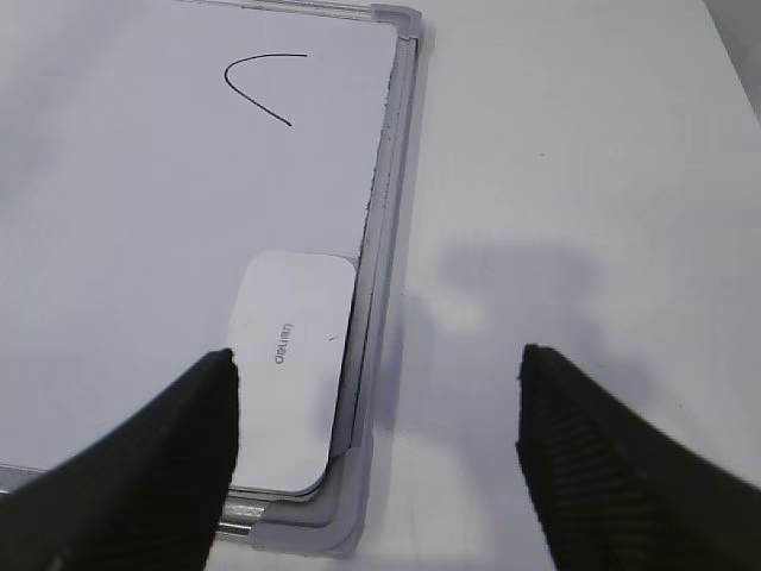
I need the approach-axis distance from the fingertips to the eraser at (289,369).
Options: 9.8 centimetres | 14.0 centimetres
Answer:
14.0 centimetres
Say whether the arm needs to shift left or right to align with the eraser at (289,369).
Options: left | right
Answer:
left
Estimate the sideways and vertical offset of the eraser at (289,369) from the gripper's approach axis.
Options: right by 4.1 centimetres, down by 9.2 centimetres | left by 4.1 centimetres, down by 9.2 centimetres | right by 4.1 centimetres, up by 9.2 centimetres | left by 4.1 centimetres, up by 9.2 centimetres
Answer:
left by 4.1 centimetres, down by 9.2 centimetres
